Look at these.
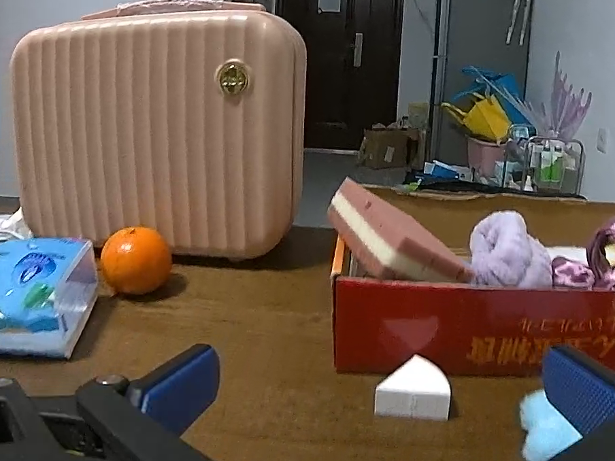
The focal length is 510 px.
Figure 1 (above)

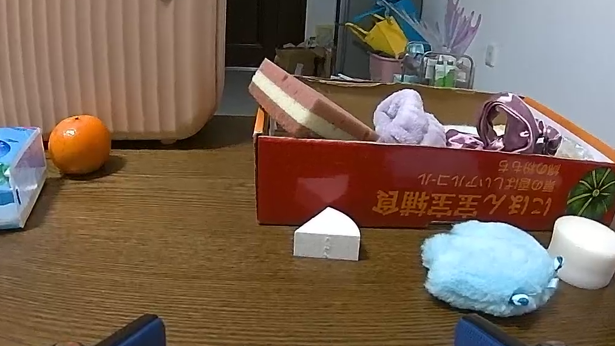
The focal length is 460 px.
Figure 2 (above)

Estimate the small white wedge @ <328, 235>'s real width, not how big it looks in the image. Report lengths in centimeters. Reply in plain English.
4.4 cm or so.
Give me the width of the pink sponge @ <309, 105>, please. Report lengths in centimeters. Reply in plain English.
Around 3.5 cm, I'd say.
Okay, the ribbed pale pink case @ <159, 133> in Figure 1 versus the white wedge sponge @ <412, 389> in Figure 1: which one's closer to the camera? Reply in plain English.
Pretty sure it's the white wedge sponge.
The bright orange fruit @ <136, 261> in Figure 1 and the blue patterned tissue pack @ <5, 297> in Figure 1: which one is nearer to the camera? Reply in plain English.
That's the blue patterned tissue pack.
